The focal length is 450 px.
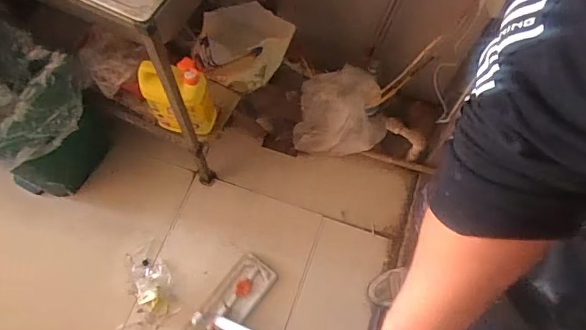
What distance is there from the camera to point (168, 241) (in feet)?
4.41

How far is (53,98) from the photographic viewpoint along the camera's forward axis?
3.478 feet

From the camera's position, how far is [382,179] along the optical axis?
1413 millimetres

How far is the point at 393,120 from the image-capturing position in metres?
1.31

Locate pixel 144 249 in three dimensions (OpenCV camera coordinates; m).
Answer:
(-0.451, 0.254, 1.348)

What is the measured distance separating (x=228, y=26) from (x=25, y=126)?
52.8 cm

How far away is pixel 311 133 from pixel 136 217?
602mm

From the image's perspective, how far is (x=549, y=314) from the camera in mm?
582

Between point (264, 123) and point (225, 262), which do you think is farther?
point (264, 123)

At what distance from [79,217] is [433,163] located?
3.662 ft

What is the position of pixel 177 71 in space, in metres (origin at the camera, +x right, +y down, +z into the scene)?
(-0.255, -0.207, 0.983)

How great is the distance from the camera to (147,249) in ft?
4.42

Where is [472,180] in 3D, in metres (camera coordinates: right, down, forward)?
(0.133, 0.011, 0.330)

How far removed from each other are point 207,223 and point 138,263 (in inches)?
9.03

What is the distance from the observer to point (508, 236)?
1.093 ft

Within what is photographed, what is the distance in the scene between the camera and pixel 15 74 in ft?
4.02

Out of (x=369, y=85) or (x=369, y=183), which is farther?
(x=369, y=183)

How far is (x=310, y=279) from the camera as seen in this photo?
1306 mm

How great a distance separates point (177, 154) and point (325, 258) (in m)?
0.57

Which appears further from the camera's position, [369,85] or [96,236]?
[96,236]

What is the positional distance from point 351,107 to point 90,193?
0.85 metres
